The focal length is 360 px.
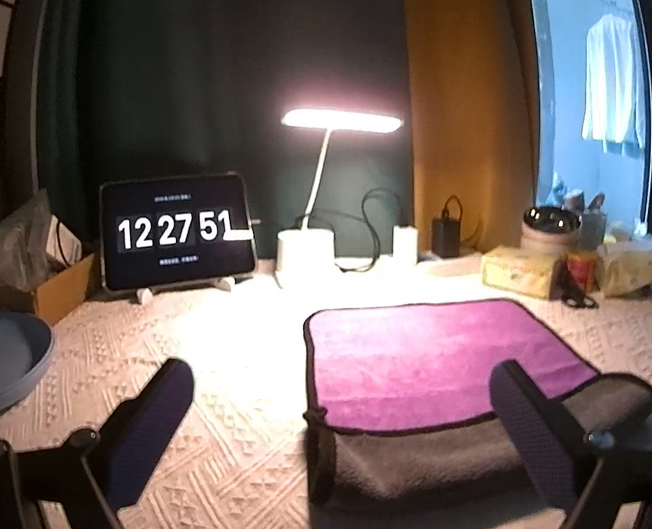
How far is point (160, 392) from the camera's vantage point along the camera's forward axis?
0.287 ft

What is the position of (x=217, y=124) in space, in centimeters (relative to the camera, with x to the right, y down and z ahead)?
(-18.9, -24.2, 56.7)

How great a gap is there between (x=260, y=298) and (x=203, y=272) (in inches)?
4.21

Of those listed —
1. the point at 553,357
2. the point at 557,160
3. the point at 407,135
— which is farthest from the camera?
the point at 557,160

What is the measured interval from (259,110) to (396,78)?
246 millimetres

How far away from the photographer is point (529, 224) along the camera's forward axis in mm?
588

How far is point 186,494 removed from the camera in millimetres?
190

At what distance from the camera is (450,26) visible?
0.518 metres

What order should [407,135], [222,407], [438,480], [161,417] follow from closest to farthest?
[161,417] → [438,480] → [222,407] → [407,135]

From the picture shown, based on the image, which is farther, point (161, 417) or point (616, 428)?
point (616, 428)

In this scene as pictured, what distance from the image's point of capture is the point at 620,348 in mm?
320

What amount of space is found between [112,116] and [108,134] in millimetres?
33

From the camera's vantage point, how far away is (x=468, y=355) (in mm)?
351

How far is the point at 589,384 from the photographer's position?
255 mm

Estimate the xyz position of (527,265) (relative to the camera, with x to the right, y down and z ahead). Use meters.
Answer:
(0.309, 0.001, 0.487)

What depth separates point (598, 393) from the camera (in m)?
0.234

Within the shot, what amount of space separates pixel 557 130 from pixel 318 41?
2253mm

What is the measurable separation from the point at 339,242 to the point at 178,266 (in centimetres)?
28.5

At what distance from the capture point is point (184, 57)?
1.675 feet

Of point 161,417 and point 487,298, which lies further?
point 487,298

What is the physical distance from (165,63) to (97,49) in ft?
0.493

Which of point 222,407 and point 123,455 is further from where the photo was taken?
point 222,407

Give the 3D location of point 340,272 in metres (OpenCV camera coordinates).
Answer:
(0.025, 0.014, 0.604)
